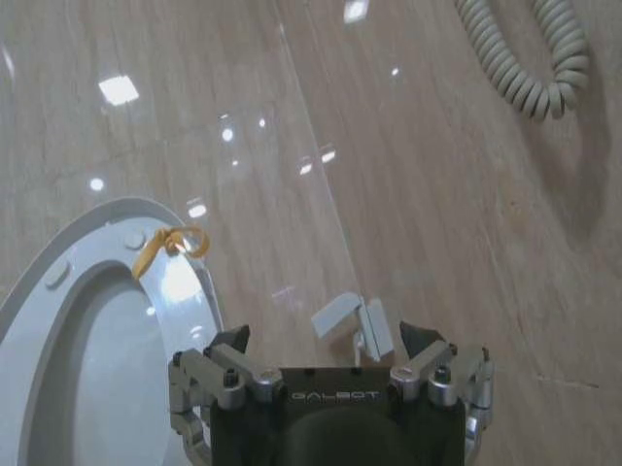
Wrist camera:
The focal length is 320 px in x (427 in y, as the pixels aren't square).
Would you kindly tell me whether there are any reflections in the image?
Yes, several bright spots of light are reflected on the shiny floor.
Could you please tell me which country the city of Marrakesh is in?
Marrakesh is in Morocco.
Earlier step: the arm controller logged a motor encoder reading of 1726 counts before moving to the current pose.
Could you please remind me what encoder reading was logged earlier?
1726 counts
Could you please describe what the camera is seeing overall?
The camera looks down at a glossy beige tiled floor, with a dark gripper marked GALBOT at the bottom edge. On the left is a white toilet seat with a yellow ribbon tied to it, and a coiled cream-coloured cord or hose hangs at the top right. A small white object sits just beyond the gripper.
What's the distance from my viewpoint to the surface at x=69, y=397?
approximately 506 mm
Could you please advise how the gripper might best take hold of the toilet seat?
Try closing the fingers gently on the yellow ribbon tied to it and lifting slowly, stopping if the ribbon slips.
